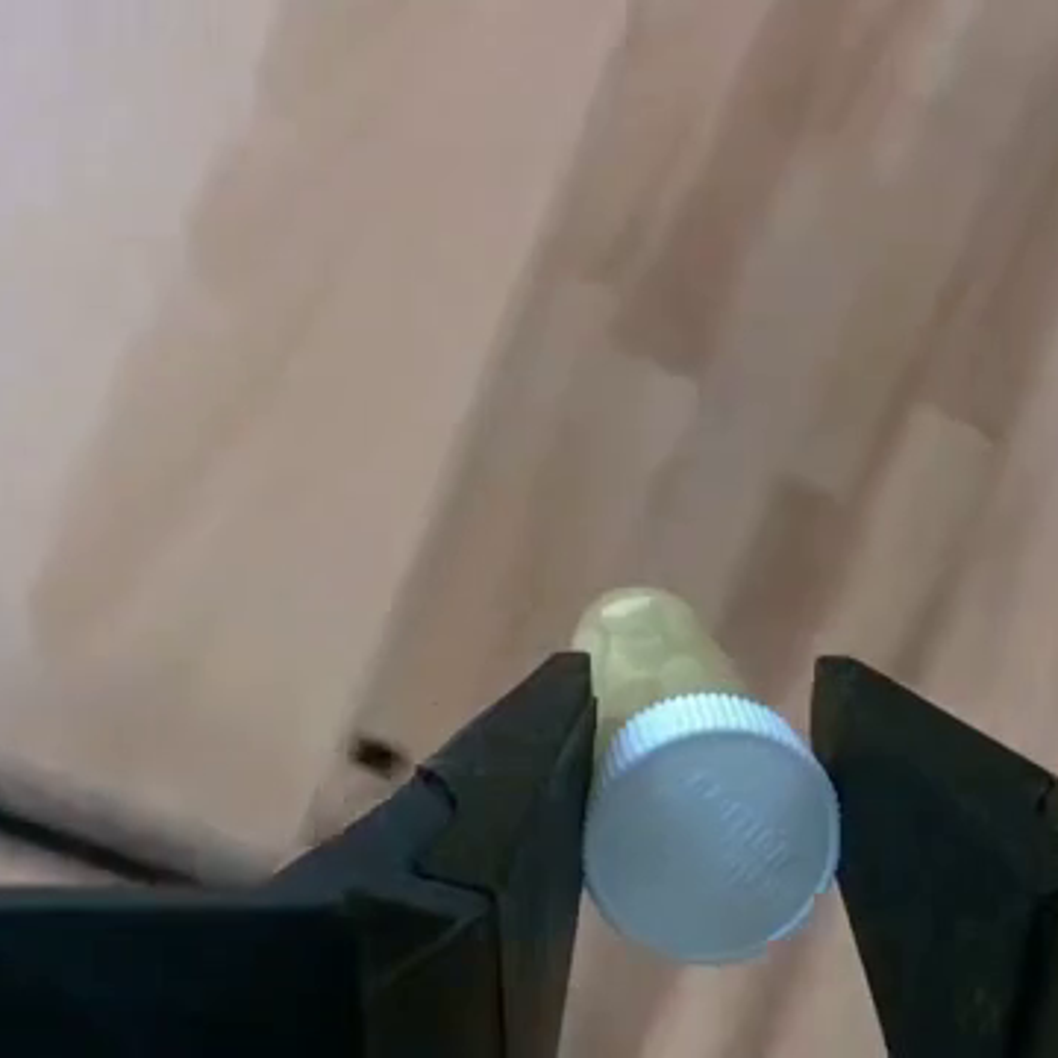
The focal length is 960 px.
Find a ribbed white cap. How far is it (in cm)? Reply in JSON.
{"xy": [709, 833], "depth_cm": 8.9}
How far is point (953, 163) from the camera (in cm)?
39.7
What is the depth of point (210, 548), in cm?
22.0
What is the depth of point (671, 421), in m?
0.380
